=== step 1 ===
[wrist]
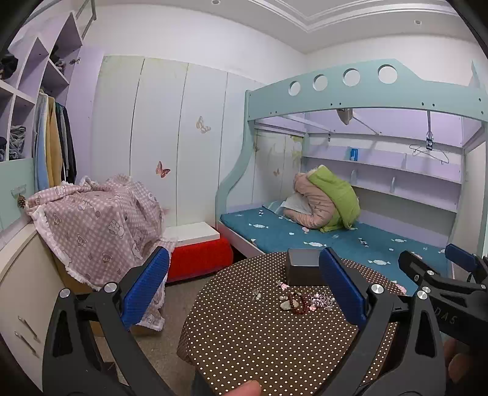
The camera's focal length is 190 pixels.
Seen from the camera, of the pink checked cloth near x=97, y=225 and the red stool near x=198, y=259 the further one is the red stool.
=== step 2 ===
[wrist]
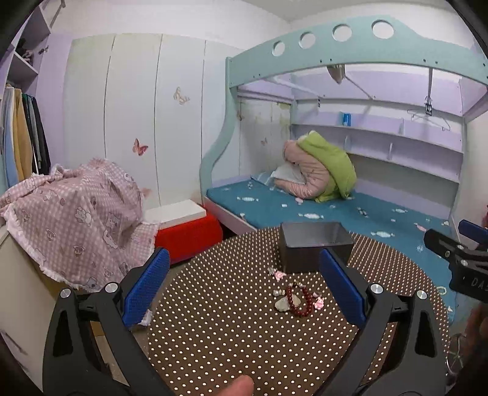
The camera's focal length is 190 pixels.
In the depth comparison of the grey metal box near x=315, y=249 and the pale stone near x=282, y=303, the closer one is the pale stone.
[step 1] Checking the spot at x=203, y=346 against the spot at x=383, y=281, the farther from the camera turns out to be the spot at x=383, y=281.
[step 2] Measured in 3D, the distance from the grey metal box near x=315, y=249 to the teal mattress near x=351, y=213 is 42.8 inches.
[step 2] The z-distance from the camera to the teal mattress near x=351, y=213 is 47.0 inches.
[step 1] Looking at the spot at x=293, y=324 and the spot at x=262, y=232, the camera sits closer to the spot at x=293, y=324.
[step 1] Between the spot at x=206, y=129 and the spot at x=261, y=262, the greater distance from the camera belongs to the spot at x=206, y=129.
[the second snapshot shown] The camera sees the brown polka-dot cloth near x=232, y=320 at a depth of 9.4 inches.
